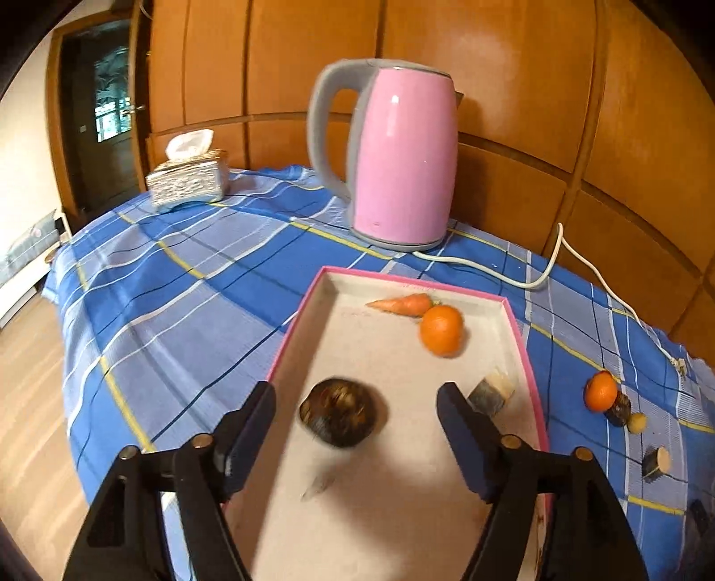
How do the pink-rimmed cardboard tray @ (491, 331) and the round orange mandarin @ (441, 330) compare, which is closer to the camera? The round orange mandarin, it seems.
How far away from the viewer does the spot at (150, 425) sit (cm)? Approximately 15.2 cm.
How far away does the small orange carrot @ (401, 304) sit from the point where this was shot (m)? I'd say 0.252 m.
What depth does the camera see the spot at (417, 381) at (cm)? That's 20.5 cm.
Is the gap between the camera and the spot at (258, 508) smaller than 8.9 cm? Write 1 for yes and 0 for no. 0
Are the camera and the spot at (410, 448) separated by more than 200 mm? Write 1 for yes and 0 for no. 0
